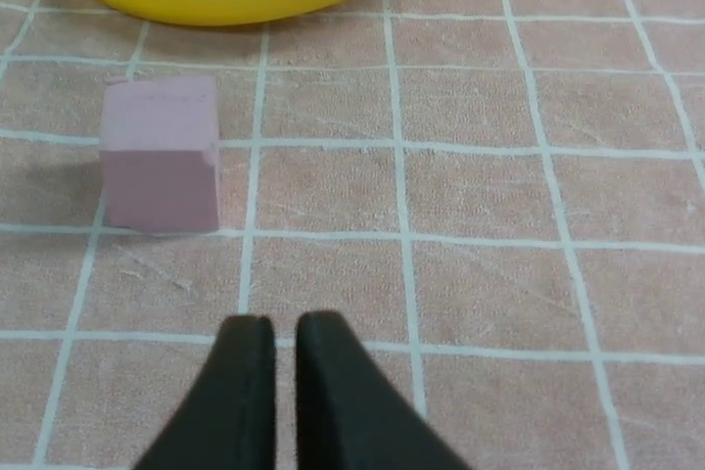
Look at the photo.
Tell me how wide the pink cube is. 3.4 cm
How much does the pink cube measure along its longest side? 4.8 cm
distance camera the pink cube 27.8 cm
